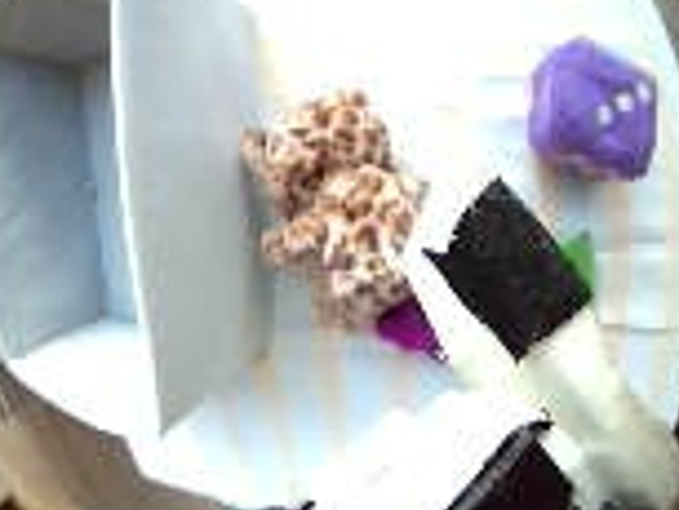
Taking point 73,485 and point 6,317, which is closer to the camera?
point 6,317

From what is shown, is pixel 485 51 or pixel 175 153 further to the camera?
pixel 485 51

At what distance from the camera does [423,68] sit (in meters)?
0.248

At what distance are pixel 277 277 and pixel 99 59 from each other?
31.6 cm

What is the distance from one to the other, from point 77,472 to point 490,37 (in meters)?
3.539

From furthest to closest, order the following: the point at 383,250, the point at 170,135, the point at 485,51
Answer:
the point at 485,51 → the point at 383,250 → the point at 170,135

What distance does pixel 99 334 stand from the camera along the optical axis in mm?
288

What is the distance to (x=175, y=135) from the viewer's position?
16.1cm

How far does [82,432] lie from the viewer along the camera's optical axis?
5.736ft

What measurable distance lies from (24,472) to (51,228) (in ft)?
16.507

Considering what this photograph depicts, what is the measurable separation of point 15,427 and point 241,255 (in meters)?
4.173

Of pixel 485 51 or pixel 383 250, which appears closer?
pixel 383 250

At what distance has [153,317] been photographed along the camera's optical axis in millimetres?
152

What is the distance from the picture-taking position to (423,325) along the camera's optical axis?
9.12 inches

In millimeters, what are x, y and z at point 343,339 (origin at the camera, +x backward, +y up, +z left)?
(-308, -76, -6)

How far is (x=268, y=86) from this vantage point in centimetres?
27.3

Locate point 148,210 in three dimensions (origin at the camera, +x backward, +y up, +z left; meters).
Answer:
(-0.146, 0.023, 0.091)

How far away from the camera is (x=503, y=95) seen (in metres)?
0.240

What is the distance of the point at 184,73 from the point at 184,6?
0.152ft

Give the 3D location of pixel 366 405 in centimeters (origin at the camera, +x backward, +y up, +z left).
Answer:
(-31.7, -14.5, -3.1)

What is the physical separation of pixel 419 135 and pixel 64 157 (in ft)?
1.137

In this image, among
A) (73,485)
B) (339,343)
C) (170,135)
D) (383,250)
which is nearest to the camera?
(170,135)

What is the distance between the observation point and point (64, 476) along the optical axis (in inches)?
82.25
